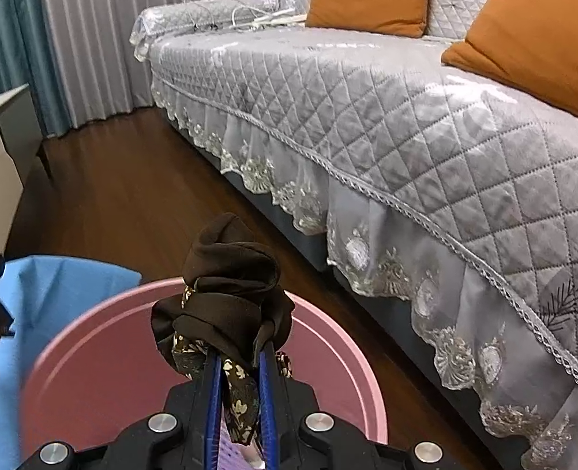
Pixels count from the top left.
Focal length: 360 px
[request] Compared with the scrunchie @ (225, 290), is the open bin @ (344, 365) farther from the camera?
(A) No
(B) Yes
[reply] B
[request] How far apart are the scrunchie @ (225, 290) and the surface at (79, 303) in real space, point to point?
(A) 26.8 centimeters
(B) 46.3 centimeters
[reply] A
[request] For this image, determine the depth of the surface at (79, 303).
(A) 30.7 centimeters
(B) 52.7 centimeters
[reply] A
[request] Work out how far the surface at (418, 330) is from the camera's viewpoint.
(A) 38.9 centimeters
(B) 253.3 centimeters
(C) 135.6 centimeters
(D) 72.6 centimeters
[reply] A
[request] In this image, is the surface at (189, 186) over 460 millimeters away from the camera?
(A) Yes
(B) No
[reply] A
